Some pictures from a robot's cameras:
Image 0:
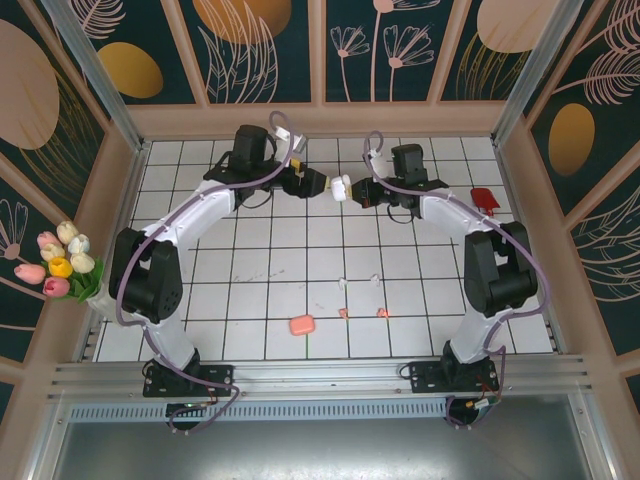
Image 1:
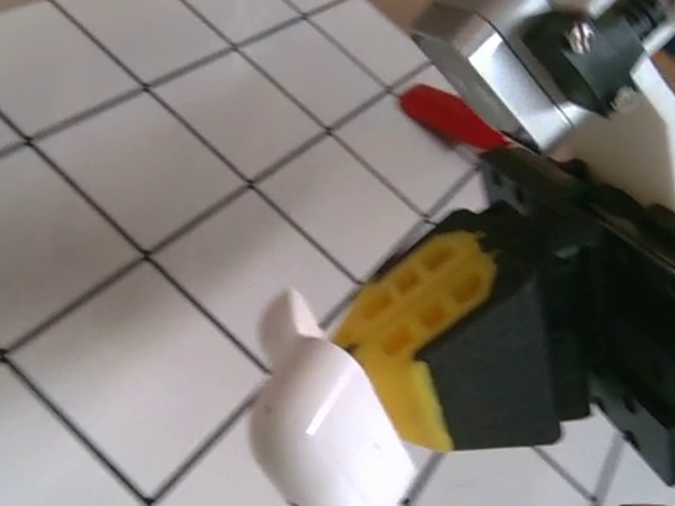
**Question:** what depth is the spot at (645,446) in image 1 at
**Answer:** 18.7 cm

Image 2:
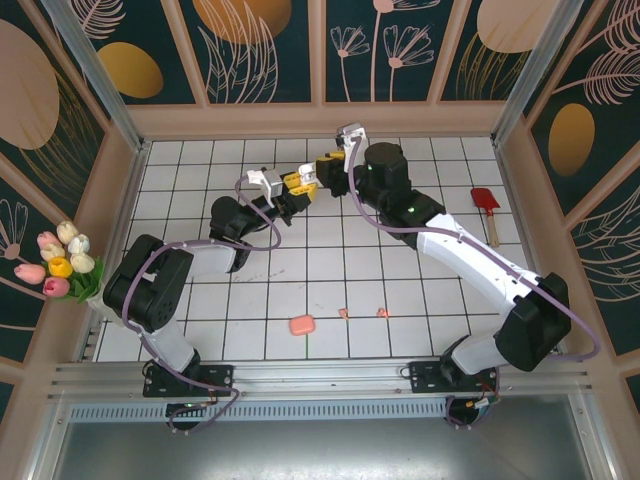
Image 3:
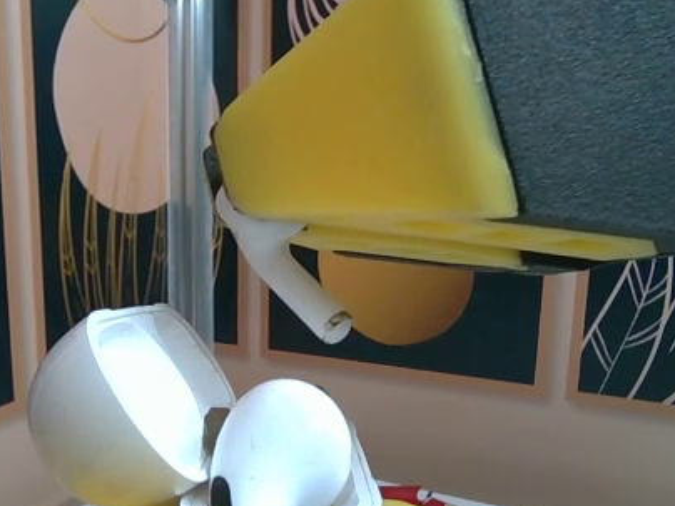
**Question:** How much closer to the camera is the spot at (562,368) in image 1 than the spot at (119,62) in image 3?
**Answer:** 49.6 cm

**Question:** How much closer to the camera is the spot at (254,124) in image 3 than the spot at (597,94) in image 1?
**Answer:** 6.0 cm

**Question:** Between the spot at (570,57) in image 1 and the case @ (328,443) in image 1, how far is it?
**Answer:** 9.8 cm

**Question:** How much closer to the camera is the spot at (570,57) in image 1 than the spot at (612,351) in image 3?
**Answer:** 52.8 cm

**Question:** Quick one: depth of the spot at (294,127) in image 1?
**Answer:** 49.7 cm

